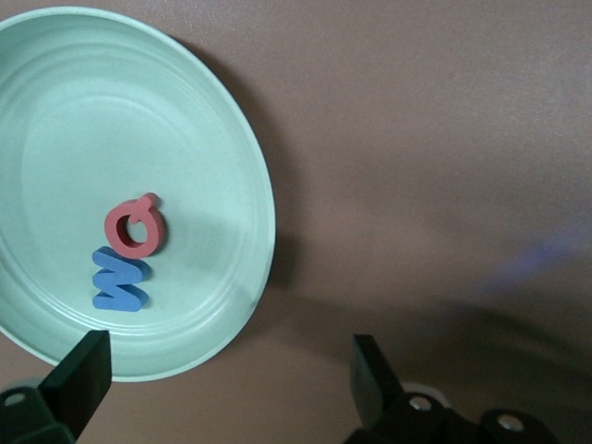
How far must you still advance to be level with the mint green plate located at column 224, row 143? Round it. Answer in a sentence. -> I'd say 2 inches.
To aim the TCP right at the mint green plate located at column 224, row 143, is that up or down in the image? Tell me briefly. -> Looks like up.
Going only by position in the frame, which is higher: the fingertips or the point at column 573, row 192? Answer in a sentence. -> In the frame, the point at column 573, row 192 appears higher than the fingertips.
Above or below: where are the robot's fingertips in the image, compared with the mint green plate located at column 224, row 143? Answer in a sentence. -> The robot's fingertips appear below the mint green plate located at column 224, row 143 in the image.
